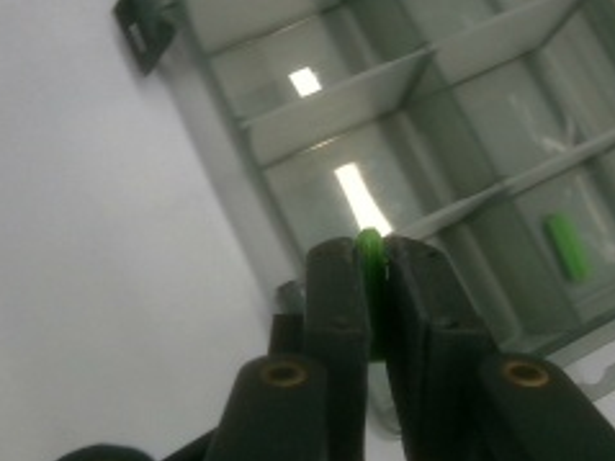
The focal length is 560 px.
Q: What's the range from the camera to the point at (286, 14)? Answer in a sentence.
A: From the viewpoint of this photo, the point at (286, 14) is 20.9 cm away.
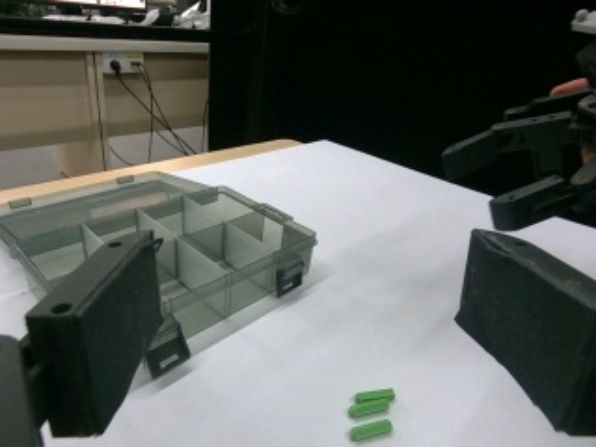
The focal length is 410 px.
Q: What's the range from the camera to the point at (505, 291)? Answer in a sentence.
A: From the viewpoint of this photo, the point at (505, 291) is 8.5 cm away.
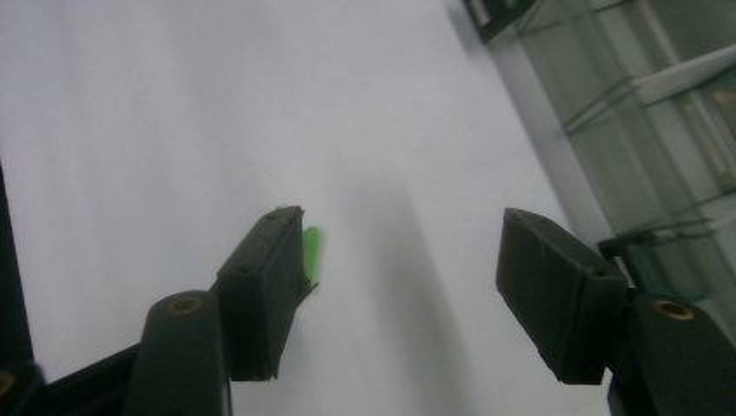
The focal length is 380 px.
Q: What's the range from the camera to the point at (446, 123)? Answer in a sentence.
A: From the viewpoint of this photo, the point at (446, 123) is 15.7 cm away.
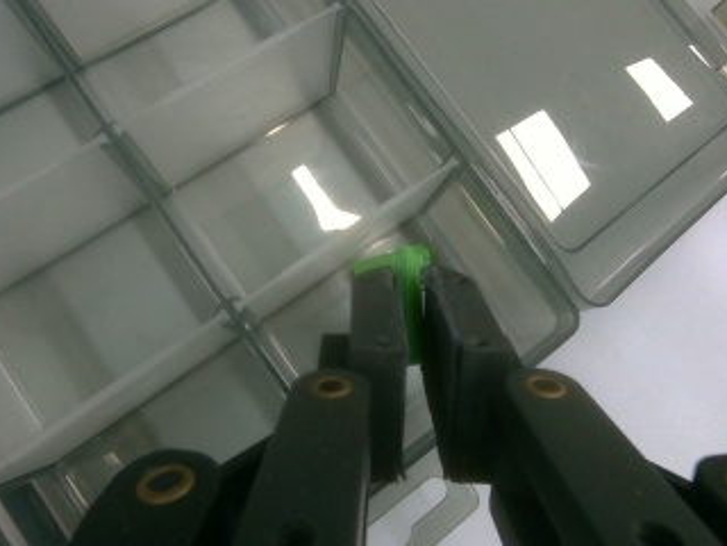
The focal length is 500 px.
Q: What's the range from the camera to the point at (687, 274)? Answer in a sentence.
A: From the viewpoint of this photo, the point at (687, 274) is 16.6 cm away.
